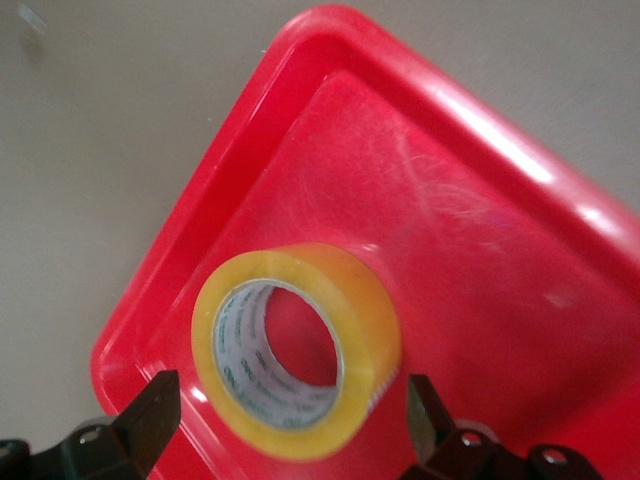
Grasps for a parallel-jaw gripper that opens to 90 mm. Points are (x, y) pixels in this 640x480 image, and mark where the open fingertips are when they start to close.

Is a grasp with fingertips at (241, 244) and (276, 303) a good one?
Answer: Yes

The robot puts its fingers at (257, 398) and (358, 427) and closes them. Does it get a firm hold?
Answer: No

